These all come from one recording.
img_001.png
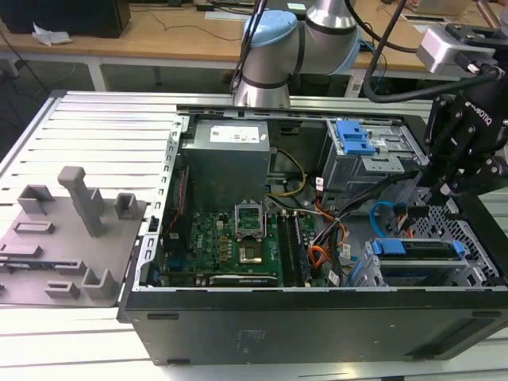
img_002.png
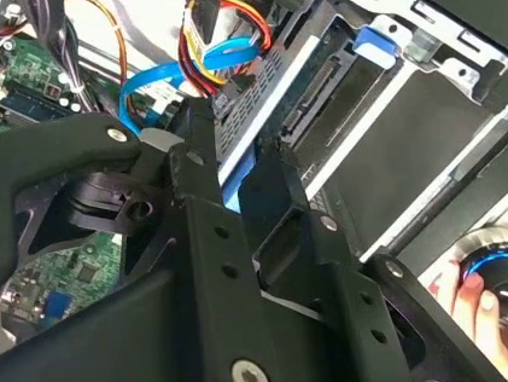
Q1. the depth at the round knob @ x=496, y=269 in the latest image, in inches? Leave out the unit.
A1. 17.3

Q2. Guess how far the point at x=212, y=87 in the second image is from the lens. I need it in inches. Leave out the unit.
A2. 7.2

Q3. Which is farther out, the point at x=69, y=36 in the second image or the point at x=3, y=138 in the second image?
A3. point at x=69, y=36 in the second image

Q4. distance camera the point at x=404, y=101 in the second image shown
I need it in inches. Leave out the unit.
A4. 12.0

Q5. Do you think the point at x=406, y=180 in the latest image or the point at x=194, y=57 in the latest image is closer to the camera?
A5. point at x=194, y=57 in the latest image

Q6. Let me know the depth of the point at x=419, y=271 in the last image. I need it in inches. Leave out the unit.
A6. 9.4

